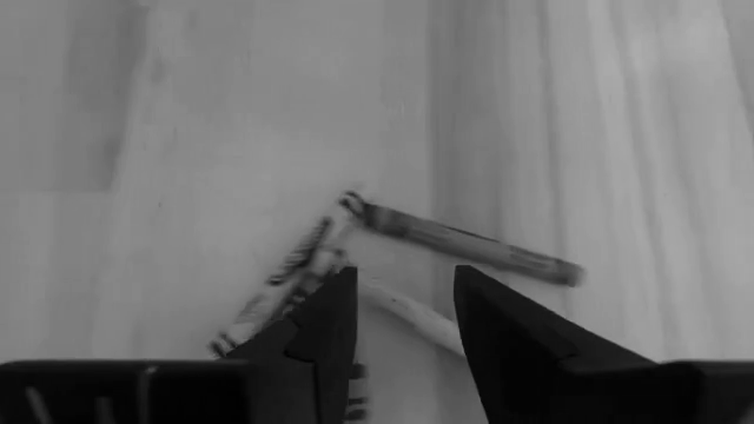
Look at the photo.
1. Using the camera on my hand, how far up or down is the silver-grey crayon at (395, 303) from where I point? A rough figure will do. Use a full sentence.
On the wrist cam picture, the silver-grey crayon at (395, 303) is away from where the fingers aim, vertically, by 2 cm down.
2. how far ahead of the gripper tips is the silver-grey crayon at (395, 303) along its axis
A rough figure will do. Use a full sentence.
Ignoring sideways offset, the silver-grey crayon at (395, 303) is ahead of the fingertips along the approach axis by 2 cm.
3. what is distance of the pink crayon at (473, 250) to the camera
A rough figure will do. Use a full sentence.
The pink crayon at (473, 250) appears at a camera distance of 13 cm.
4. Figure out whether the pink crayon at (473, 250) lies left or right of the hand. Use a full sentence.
Aligning the TCP with the pink crayon at (473, 250) requires a shift to the right.
